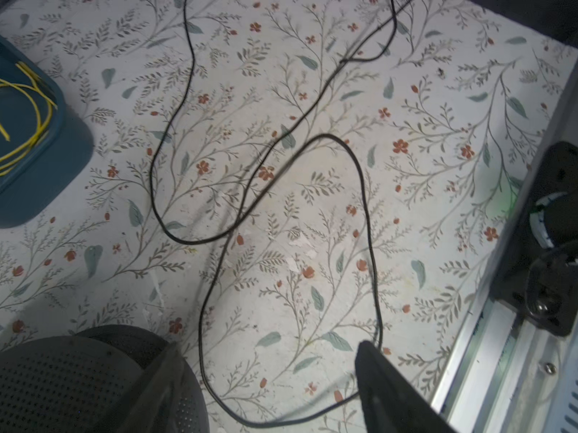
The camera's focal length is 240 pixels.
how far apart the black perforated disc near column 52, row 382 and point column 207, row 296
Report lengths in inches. 4.9in
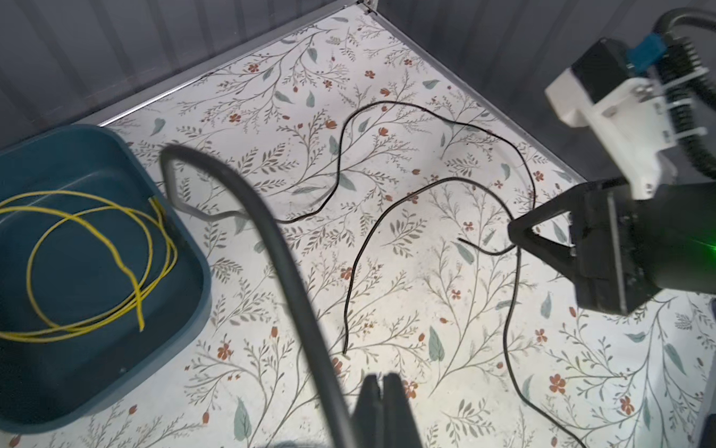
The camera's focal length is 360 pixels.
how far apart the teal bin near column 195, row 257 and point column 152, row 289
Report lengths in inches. 1.9in
